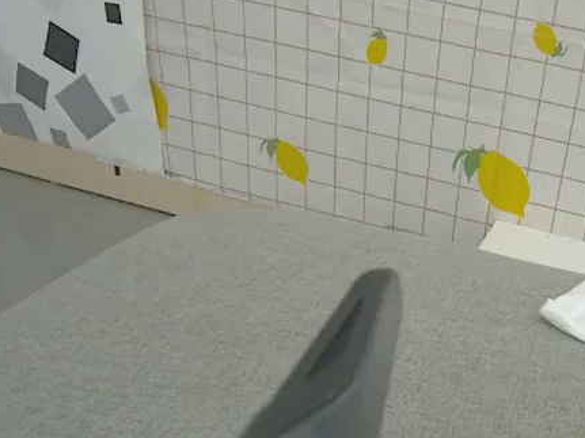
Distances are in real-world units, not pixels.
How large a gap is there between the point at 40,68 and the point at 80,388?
1013 mm

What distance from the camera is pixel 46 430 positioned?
0.309 meters

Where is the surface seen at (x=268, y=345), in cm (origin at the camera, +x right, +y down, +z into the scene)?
(-1.1, 6.3, 35.1)

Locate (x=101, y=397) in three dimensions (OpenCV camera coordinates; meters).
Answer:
(-0.080, 0.078, 0.325)

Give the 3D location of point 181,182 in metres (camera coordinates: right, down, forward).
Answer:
(-0.173, -0.062, 1.206)

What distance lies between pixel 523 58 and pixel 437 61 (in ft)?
0.390

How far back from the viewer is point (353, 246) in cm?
45.0

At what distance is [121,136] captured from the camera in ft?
4.012

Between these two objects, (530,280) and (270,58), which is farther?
(270,58)

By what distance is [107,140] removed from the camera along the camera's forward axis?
1.243 m

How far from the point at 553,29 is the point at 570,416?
2.136ft

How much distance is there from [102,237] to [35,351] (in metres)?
0.831

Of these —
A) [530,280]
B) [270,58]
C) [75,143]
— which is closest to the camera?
[530,280]

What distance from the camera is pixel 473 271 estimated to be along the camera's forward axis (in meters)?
0.410

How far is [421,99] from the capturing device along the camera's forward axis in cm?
92.8

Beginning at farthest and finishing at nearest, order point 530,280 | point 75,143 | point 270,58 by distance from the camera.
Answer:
point 75,143 → point 270,58 → point 530,280

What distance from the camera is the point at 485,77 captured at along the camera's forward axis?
2.853 ft

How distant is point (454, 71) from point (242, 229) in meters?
0.516

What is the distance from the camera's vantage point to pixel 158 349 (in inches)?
14.02

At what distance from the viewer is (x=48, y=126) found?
1298mm

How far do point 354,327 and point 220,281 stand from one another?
32.2cm
